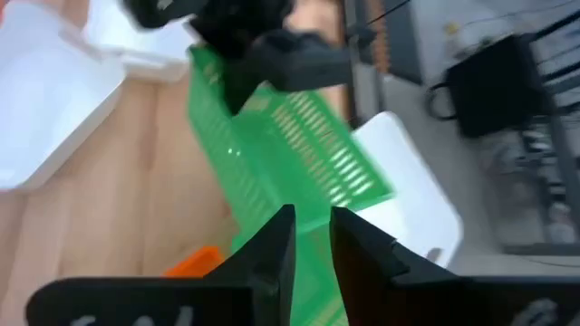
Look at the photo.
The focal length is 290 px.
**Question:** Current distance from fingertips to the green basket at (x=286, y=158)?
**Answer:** Around 18.7 cm.

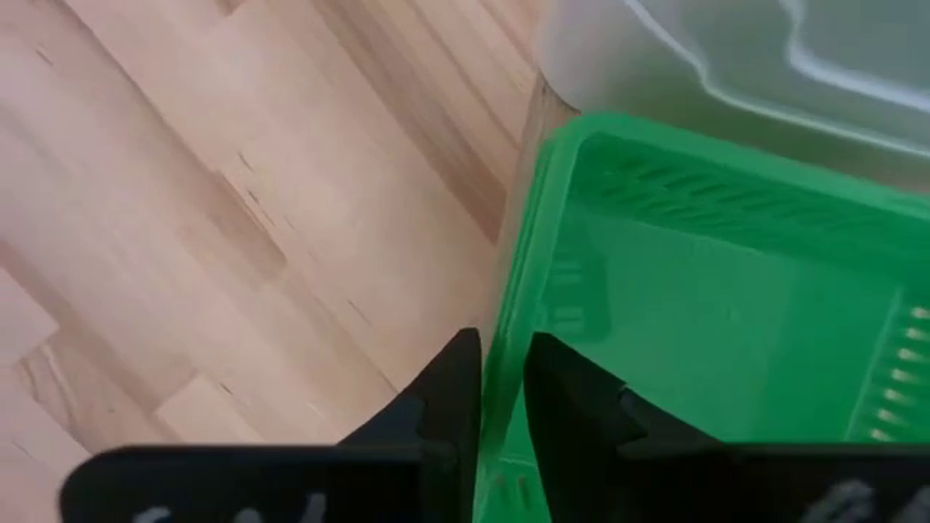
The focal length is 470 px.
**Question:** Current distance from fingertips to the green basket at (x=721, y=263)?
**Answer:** Around 8.9 cm.

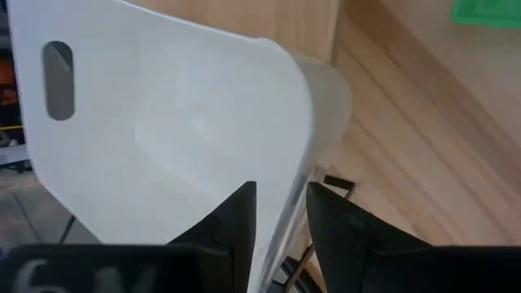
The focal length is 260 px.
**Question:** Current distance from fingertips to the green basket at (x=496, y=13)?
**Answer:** Around 23.2 cm.

